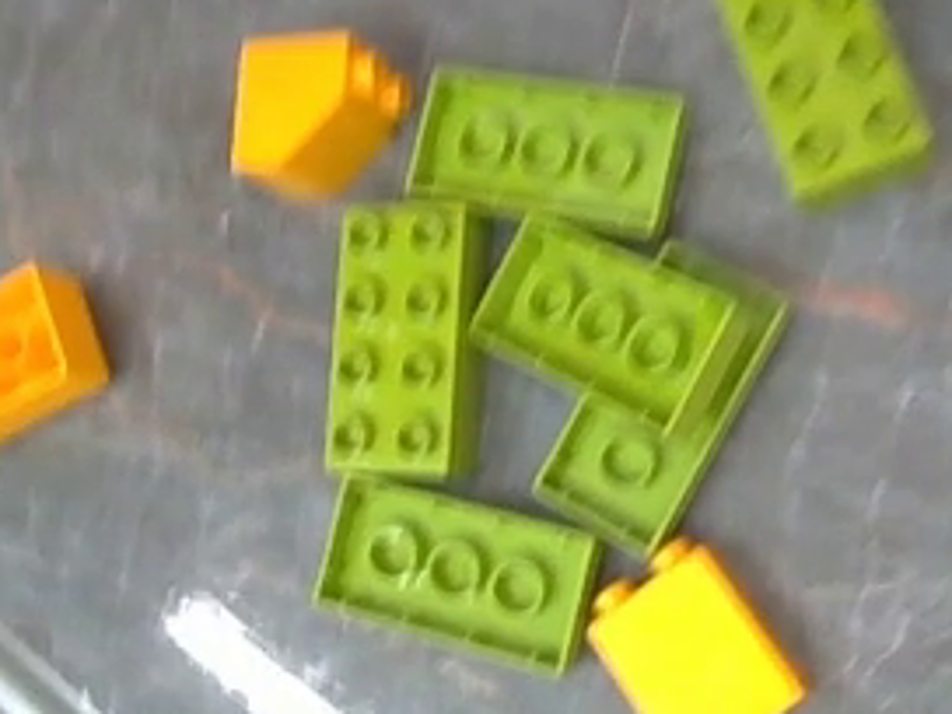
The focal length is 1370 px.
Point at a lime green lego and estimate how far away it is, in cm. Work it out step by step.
Position in the image: (579, 152)
Edges: (536, 213), (561, 82)
Size in pixels = √((561 - 536)² + (213 - 82)²) = 133 px
Real size ≈ 3.2 cm
Depth = focal length · real size / size in pixels = 1370 · 3.2 / 133 = 33.0 cm
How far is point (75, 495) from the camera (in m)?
0.363
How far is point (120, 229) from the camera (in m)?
0.373
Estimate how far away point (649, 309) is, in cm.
30.4
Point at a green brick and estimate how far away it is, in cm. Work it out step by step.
Position in the image: (827, 75)
Edges: (751, 80), (888, 25)
Size in pixels = √((888 - 751)² + (80 - 25)²) = 148 px
Real size ≈ 3.2 cm
Depth = focal length · real size / size in pixels = 1370 · 3.2 / 148 = 29.6 cm
